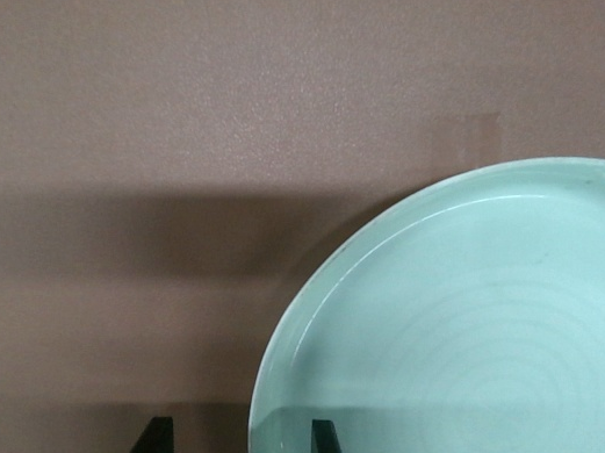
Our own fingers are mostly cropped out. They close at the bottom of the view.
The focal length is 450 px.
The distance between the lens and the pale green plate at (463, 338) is 159 mm.
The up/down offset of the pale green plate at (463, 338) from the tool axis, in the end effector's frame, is 39 mm up.
